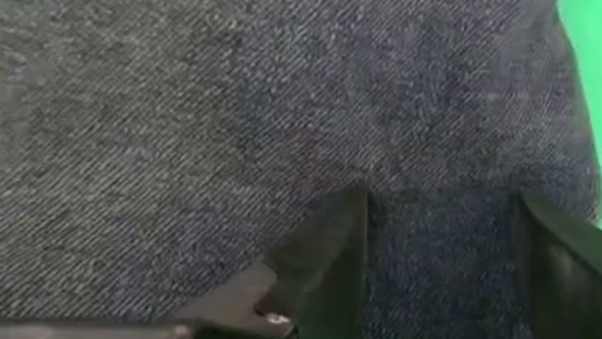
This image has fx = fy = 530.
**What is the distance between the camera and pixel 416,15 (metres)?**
Approximately 0.111 metres.

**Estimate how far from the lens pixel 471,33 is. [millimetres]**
Approximately 110 millimetres.

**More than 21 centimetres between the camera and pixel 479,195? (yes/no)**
No.

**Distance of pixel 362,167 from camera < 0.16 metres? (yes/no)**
Yes.

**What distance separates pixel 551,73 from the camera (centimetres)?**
Approximately 11.0 centimetres.

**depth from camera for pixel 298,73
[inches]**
Approximately 4.4 inches.

